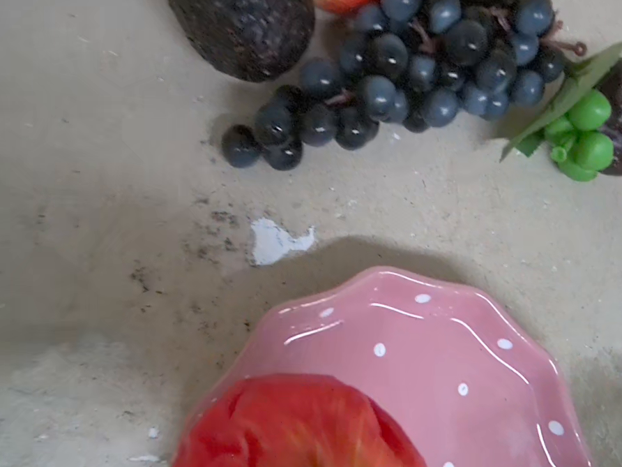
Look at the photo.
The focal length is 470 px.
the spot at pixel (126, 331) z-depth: 20.4 cm
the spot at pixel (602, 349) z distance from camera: 25.4 cm
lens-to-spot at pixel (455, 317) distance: 22.2 cm
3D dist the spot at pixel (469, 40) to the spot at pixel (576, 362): 17.4 cm
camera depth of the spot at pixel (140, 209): 21.4 cm
